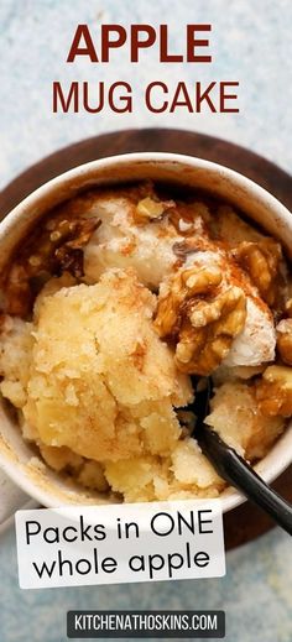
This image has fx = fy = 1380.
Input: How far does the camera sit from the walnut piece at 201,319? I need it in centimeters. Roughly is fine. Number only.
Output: 37
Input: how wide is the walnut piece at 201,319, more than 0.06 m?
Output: no
